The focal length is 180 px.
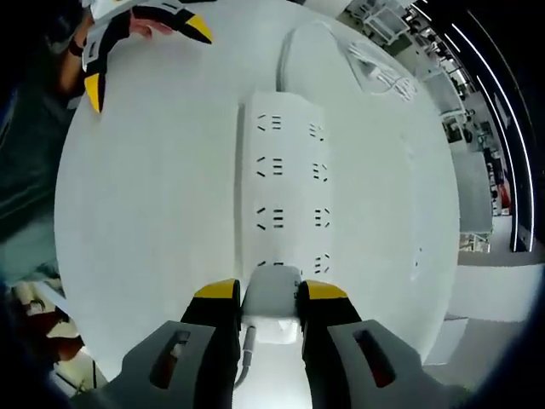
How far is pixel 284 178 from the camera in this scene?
0.16 meters

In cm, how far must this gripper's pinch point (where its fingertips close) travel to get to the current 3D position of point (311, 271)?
4.1

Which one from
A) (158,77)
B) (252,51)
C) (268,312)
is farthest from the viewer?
(252,51)

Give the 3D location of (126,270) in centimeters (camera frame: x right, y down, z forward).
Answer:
(-14.7, 6.7, 13.0)

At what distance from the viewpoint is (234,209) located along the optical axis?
6.89 inches

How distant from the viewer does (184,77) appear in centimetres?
16.5

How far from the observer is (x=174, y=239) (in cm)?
15.3

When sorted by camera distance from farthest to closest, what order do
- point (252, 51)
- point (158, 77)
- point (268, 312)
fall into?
point (252, 51), point (158, 77), point (268, 312)

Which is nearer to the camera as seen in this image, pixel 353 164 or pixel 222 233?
pixel 222 233

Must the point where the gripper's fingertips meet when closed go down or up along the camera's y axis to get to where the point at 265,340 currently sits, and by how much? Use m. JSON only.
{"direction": "down", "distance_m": 0.035}

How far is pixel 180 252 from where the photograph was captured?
15.3 centimetres

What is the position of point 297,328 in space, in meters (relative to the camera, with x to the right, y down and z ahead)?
(0.015, 0.072, 0.086)

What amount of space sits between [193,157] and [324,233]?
0.494 feet

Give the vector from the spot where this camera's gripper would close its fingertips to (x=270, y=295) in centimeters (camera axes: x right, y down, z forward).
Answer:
(-1.2, -0.2, -3.0)

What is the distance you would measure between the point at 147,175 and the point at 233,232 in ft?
0.35

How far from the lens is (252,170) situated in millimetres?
162

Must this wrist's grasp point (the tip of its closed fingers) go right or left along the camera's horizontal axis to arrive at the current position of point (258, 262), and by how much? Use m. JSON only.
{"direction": "left", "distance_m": 0.022}

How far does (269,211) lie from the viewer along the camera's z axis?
0.16 metres

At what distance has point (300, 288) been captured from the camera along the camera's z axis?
10.4 cm

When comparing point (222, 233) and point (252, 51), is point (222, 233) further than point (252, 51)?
No

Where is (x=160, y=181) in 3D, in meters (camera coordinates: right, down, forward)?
(-0.108, -0.022, 0.152)

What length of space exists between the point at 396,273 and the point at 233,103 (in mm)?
371

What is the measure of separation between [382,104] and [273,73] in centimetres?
25.3

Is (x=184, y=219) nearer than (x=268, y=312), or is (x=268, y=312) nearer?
(x=268, y=312)

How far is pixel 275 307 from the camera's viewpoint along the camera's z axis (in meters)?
0.09

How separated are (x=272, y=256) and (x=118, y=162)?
0.18m

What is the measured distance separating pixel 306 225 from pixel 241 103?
15.5 centimetres
